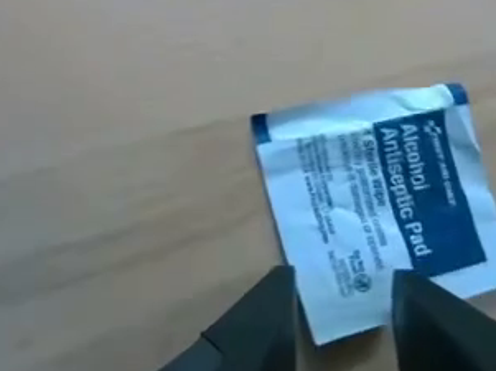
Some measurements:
The camera sees the blue panel seen at (x=434, y=192) at a depth of 120 mm.
The longest measurement of the blue panel seen at (x=434, y=192) is around 36 mm.
